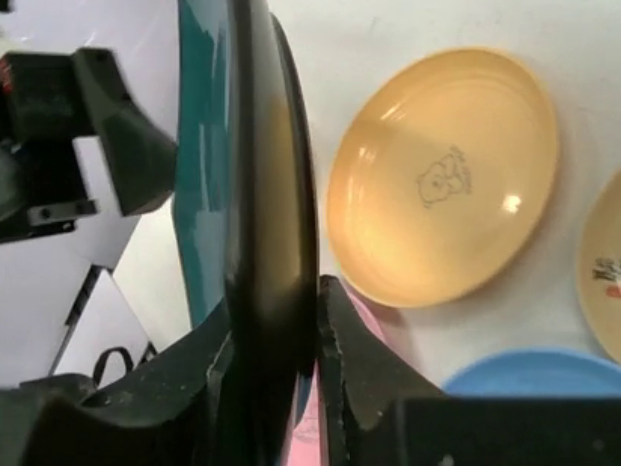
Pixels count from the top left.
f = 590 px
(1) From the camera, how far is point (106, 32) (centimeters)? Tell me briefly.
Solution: From where the picture was taken, point (106, 32) is about 72.7 cm away.
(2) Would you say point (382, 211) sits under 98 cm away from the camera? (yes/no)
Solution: Yes.
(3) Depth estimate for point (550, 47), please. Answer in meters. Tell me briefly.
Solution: The distance between the lens and point (550, 47) is 0.411 m.
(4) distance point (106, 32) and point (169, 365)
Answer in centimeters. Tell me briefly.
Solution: Point (106, 32) and point (169, 365) are 73.1 cm apart.
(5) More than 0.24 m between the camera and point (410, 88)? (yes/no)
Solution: Yes.
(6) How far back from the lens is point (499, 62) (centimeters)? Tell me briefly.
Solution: Measured from the camera, point (499, 62) is 41.5 cm away.
